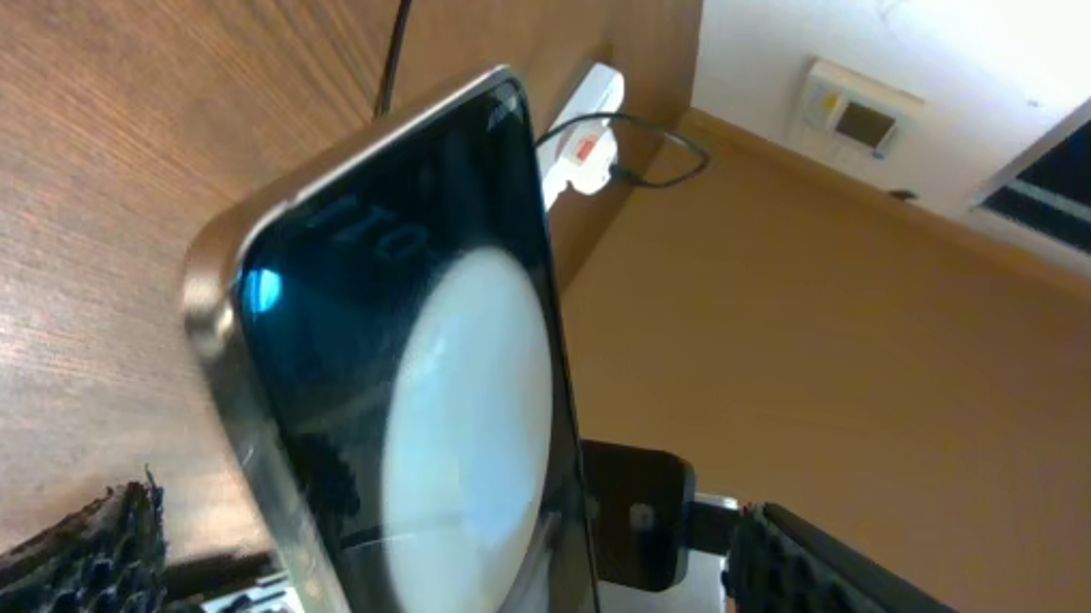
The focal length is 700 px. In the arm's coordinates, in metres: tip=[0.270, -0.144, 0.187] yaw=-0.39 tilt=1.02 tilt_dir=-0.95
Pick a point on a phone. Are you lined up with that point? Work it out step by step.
Phone: pixel (369, 298)
Spot straight below the gripper: (453, 534)
Offset right in the image: about 0.005 m, ignoring height (the point only appears left of the landing spot because of the viewpoint)
Offset up in the image: about 0.037 m
Image right, in the arm's axes = (cos(yaw), sin(yaw)) = (cos(-0.39), sin(-0.39)) = (0.925, -0.380)
Image up, in the arm's axes = (-sin(yaw), cos(yaw)) = (0.380, 0.925)
Move = offset right * image right + offset up * image up = 0.005 * (0.925, -0.380) + 0.037 * (0.380, 0.925) = (0.019, 0.032) m
New position = tip + move = (0.270, -0.144) + (0.019, 0.032) = (0.289, -0.112) m
Distance to move = sqrt(0.019^2 + 0.032^2) = 0.037 m
Lined up (within 0.02 m)? 0.037 >= 0.02, so no
